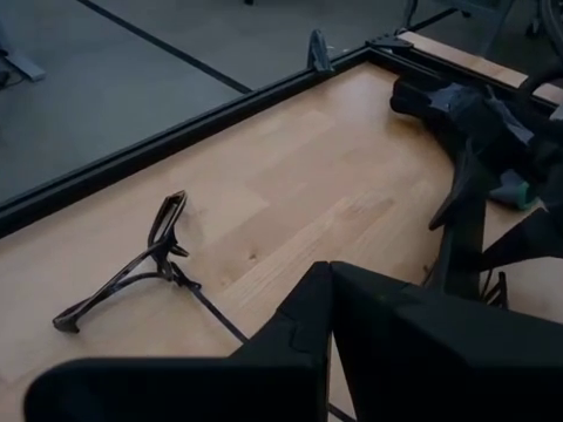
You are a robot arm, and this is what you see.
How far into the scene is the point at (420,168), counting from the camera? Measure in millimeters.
around 427 mm
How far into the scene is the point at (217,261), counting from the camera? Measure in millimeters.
around 321 mm
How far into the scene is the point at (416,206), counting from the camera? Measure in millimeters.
around 382 mm
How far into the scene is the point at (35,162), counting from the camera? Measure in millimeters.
around 1613 mm
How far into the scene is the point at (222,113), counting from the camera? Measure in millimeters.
around 452 mm
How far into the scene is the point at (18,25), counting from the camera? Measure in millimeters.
around 2511 mm
